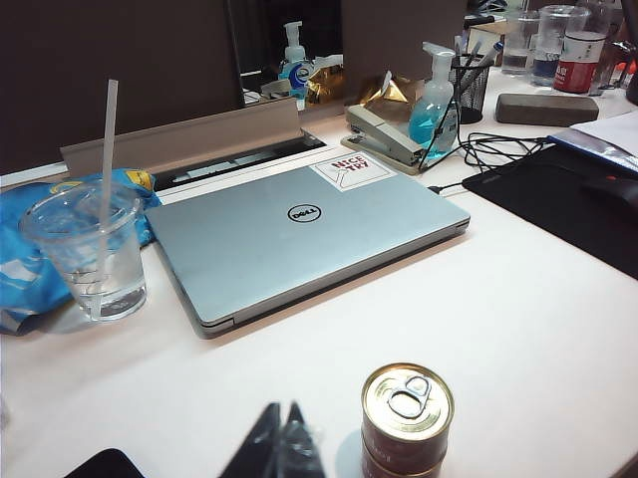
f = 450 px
Say the depth of point (280, 366). I need it in mm.
380 millimetres.
Which is farther out, point (567, 248) or point (282, 367)?
Point (567, 248).
From the camera's point of view, which is nearer: point (384, 220) or point (222, 75)?
Point (384, 220).
Which is nearer in depth, point (59, 345) or point (414, 185)?
Point (59, 345).
